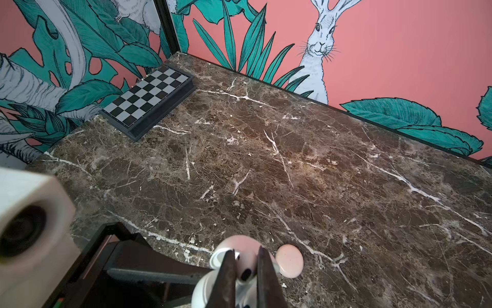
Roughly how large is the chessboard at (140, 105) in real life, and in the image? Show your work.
Real size ≈ 24.3 cm
Opposite edges: (116, 127), (180, 71)
Apparent size = √((180 - 116)² + (127 - 71)²) = 85 px
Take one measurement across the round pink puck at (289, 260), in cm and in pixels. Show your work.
Real size ≈ 4.5 cm
Opposite edges: (278, 264), (302, 256)
Apparent size = √((302 - 278)² + (264 - 256)²) = 25 px
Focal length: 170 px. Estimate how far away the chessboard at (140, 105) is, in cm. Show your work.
Depth = focal length · real size / apparent size = 170 · 24.3 / 85 = 48.6 cm
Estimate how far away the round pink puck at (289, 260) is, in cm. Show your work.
Depth = focal length · real size / apparent size = 170 · 4.5 / 25 = 30.6 cm
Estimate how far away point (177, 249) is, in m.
0.33
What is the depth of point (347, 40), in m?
0.42
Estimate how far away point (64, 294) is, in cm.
9.9
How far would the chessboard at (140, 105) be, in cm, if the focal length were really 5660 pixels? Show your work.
Depth = focal length · real size / apparent size = 5660 · 24.3 / 85 = 1618.1 cm
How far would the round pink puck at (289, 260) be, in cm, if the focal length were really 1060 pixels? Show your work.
Depth = focal length · real size / apparent size = 1060 · 4.5 / 25 = 190.8 cm
